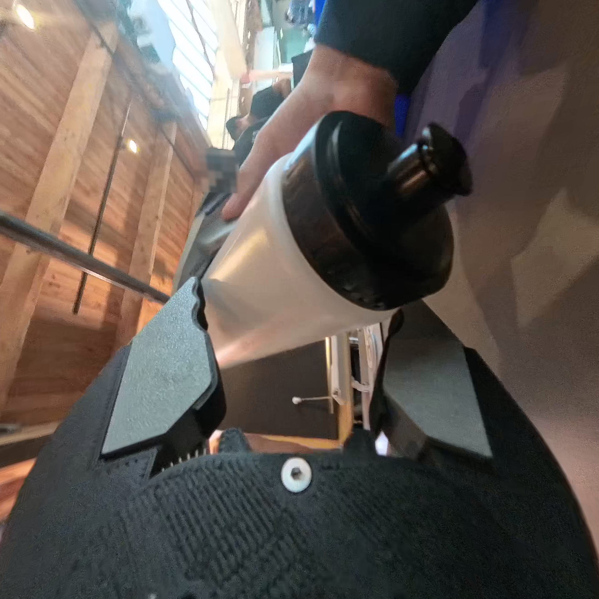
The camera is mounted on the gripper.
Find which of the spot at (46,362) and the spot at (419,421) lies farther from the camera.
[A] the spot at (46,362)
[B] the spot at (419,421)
[A] the spot at (46,362)
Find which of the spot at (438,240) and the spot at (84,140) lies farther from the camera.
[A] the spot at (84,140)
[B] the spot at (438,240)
[A] the spot at (84,140)
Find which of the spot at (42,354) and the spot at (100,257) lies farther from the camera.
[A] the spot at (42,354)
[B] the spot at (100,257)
[B] the spot at (100,257)
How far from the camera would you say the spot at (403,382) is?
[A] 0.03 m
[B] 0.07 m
[B] 0.07 m
